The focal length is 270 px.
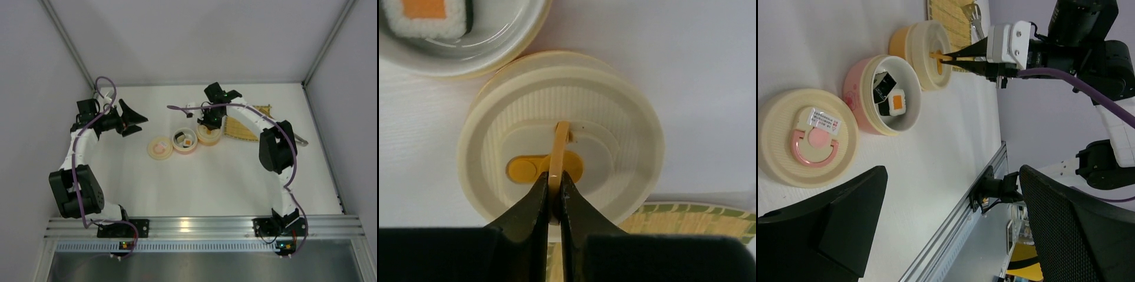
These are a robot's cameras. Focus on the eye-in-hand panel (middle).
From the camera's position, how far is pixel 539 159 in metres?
0.147

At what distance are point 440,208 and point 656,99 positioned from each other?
7.87 inches

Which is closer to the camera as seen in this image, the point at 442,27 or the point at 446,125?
the point at 442,27

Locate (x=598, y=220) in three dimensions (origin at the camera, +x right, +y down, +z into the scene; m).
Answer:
(0.010, 0.025, 0.085)

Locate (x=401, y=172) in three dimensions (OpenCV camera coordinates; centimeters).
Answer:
(-13.0, 2.5, 20.7)

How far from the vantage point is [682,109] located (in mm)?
221

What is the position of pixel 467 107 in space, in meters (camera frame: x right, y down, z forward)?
(-0.073, -0.025, 0.194)

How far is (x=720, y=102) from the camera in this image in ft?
0.735

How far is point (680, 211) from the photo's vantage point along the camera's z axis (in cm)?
25.4

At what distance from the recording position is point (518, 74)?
125 millimetres

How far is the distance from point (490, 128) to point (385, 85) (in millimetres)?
96

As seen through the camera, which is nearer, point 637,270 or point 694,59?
point 637,270

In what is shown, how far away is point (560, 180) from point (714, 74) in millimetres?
163

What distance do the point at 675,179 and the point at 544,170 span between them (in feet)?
0.497

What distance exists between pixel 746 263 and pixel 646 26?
0.615 feet

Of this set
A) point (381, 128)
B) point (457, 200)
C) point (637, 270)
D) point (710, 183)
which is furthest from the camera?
point (710, 183)

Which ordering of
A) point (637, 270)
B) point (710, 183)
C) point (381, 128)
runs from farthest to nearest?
point (710, 183), point (381, 128), point (637, 270)

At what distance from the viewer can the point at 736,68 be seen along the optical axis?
214 mm

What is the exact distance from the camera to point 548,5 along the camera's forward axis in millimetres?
165

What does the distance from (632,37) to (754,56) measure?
4.02 inches

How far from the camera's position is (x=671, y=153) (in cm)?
23.7

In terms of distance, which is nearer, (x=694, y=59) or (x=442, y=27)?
(x=442, y=27)

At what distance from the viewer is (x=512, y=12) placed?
0.170m
